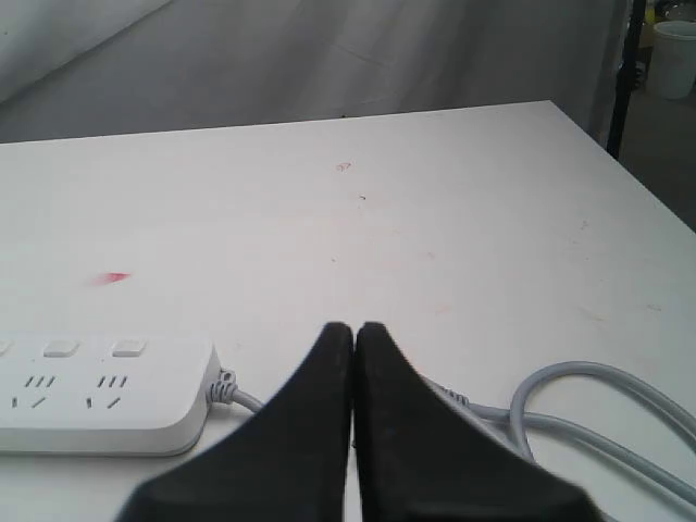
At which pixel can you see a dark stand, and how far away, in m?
(622, 76), 0.919 m

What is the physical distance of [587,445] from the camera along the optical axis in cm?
29.1

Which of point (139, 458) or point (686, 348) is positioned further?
point (686, 348)

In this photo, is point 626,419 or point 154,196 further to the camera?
point 154,196

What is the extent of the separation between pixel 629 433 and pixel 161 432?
0.830 feet

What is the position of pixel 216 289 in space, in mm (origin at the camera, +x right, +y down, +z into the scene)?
(-101, 42, 416)

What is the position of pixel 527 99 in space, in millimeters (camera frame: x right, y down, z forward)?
(332, -250, 989)

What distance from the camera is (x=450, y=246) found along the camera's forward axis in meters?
0.446

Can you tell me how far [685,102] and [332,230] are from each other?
103.02 inches

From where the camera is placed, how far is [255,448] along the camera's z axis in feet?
0.218

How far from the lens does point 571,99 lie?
98.7cm

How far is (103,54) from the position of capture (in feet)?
2.859

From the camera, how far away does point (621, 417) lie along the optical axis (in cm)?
30.5

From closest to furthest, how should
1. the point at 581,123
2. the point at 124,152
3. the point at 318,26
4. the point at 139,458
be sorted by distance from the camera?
the point at 139,458 < the point at 124,152 < the point at 318,26 < the point at 581,123

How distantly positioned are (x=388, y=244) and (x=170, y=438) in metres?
0.233

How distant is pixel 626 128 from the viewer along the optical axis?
7.511 ft

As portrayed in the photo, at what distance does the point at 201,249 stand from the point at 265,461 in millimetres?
414

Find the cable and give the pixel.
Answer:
[578, 427]

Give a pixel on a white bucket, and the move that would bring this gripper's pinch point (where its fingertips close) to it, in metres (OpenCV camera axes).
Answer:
[673,57], offset (1.502, -0.857, 2.369)

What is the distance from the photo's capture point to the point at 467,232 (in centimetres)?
46.1
